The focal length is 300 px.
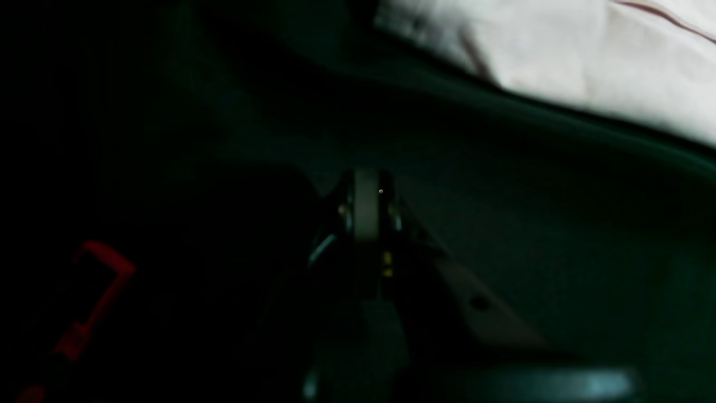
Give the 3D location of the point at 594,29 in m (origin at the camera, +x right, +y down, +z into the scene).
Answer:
(0.100, -0.076, 0.131)

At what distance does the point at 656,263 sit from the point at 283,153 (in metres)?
0.171

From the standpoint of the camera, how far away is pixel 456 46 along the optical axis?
129 mm

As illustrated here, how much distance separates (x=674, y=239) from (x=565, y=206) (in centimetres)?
4.7

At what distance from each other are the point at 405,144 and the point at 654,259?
0.387 ft

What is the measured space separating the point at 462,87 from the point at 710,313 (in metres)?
0.143

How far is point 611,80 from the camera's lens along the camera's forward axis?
0.128 meters

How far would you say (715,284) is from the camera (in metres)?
0.126

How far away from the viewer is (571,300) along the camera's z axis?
0.131 m

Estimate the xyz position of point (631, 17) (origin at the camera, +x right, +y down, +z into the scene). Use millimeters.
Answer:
(117, -82, 130)

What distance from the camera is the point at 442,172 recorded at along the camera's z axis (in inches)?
5.41

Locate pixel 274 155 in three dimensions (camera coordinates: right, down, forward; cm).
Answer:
(-4.2, -2.3, 14.3)

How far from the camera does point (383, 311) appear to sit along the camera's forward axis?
5.44 inches

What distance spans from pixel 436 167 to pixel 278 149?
0.073m

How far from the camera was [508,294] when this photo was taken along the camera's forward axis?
134mm

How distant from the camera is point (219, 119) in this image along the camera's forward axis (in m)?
0.145

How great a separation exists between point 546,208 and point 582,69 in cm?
6.2

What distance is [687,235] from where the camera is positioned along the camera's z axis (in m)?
0.127
